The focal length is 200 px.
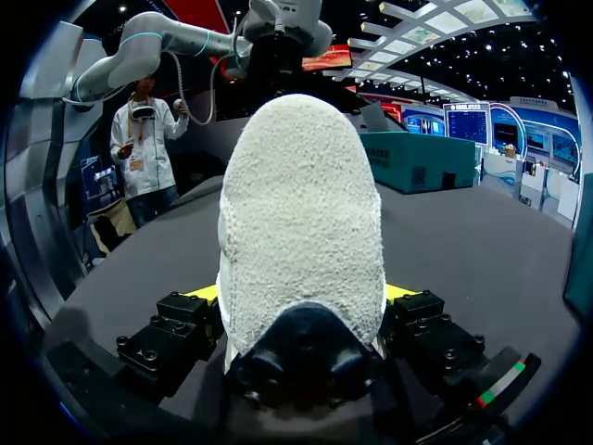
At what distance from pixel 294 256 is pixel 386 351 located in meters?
0.06

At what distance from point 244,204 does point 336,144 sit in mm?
40

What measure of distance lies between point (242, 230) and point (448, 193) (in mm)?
508

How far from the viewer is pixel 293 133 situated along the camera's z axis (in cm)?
6.9

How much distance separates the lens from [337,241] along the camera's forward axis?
0.211 ft

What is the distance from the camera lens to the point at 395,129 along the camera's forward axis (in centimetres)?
257.3

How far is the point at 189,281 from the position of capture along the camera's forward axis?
180mm

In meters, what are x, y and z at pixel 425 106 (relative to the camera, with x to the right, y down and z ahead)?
(4.476, -3.837, 5.224)

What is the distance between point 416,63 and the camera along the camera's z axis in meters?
4.04

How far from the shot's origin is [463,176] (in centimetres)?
40.7

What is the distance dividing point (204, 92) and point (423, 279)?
300.0 cm

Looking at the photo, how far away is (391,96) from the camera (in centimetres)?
529.8

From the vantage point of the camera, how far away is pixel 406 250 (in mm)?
203

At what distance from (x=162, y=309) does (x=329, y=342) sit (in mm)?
70

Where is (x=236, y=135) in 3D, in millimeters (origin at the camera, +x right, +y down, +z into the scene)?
(-840, -1016, 2348)

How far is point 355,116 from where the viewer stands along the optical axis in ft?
8.04

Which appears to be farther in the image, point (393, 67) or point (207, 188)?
point (393, 67)

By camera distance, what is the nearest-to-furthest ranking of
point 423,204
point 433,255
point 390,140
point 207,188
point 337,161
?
point 337,161
point 433,255
point 423,204
point 390,140
point 207,188

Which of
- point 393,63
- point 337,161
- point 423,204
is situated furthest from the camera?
point 393,63

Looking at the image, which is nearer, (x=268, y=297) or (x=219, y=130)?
(x=268, y=297)

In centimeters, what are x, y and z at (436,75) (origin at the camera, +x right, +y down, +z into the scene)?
(454.1, -459.6, 412.9)

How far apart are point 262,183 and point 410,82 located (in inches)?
306.83

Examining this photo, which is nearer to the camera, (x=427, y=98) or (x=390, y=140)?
(x=390, y=140)
